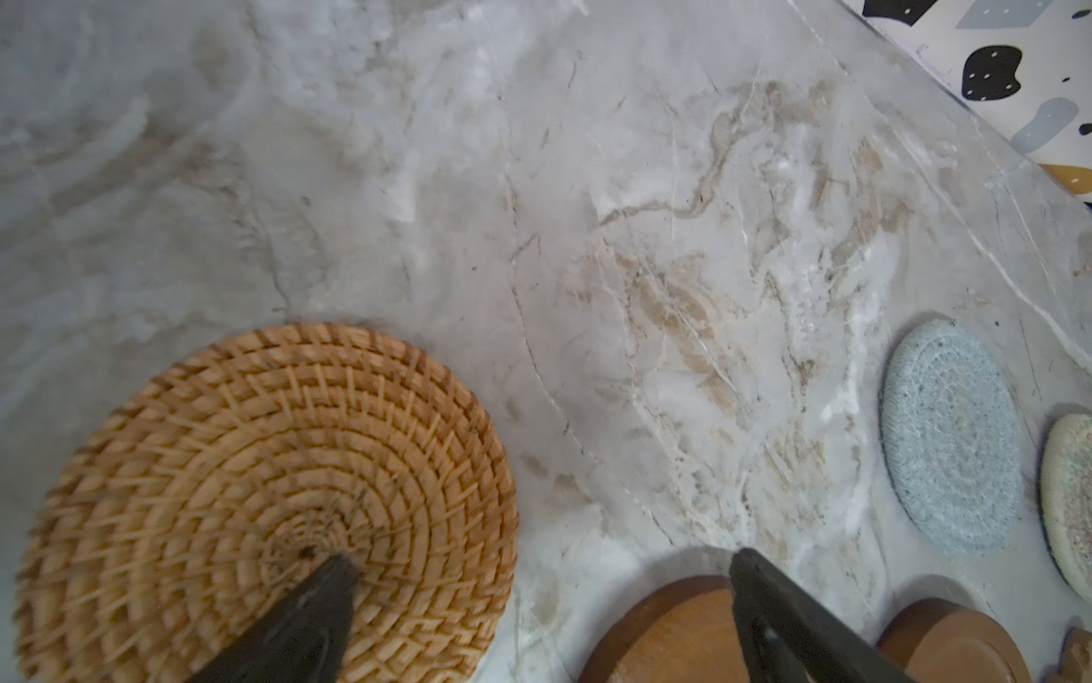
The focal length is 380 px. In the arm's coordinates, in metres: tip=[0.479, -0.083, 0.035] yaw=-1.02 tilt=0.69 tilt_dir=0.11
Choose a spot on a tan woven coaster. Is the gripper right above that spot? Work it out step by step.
Tan woven coaster: at (309, 442)
Spot straight below the gripper: (513, 556)
Error right in the picture ≈ -0.056 m
Error up in the picture ≈ 0.032 m
Picture right, in the arm's axes = (cos(yaw), sin(yaw)) = (cos(-1.02), sin(-1.02)) = (0.523, -0.852)
Picture up, in the arm's axes = (-sin(yaw), cos(yaw)) = (0.852, 0.523)
Move = error right × picture right + error up × picture up = -0.056 × (0.523, -0.852) + 0.032 × (0.852, 0.523) = (-0.002, 0.064) m
Target = tip + move = (0.479, -0.083) + (-0.002, 0.064) = (0.477, -0.019) m
Distance to move = √((-0.002)² + 0.064²) = 0.064 m
Lined up (within 0.02 m)? 0.064 ≥ 0.02, so no
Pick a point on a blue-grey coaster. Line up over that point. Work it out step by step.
Blue-grey coaster: at (950, 420)
Spot straight below the gripper: (513, 556)
Error right in the picture ≈ 0.219 m
Error up in the picture ≈ 0.037 m
Picture right, in the arm's axes = (cos(yaw), sin(yaw)) = (cos(-1.02), sin(-1.02)) = (0.523, -0.852)
Picture up, in the arm's axes = (-sin(yaw), cos(yaw)) = (0.852, 0.523)
Move = error right × picture right + error up × picture up = 0.219 × (0.523, -0.852) + 0.037 × (0.852, 0.523) = (0.146, -0.167) m
Target = tip + move = (0.479, -0.083) + (0.146, -0.167) = (0.625, -0.250) m
Distance to move = √(0.146² + (-0.167)²) = 0.222 m
Lined up to begin with (within 0.02 m)? 0.222 ≥ 0.02, so no
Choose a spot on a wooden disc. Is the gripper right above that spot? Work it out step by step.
Wooden disc: at (950, 646)
Spot straight below the gripper: (513, 556)
Error right in the picture ≈ 0.193 m
Error up in the picture ≈ -0.052 m
Picture right, in the arm's axes = (cos(yaw), sin(yaw)) = (cos(-1.02), sin(-1.02)) = (0.523, -0.852)
Picture up, in the arm's axes = (-sin(yaw), cos(yaw)) = (0.852, 0.523)
Move = error right × picture right + error up × picture up = 0.193 × (0.523, -0.852) + (-0.052) × (0.852, 0.523) = (0.057, -0.192) m
Target = tip + move = (0.479, -0.083) + (0.057, -0.192) = (0.536, -0.275) m
Distance to move = √(0.057² + (-0.192)²) = 0.200 m
Lined up (within 0.02 m)? 0.200 ≥ 0.02, so no
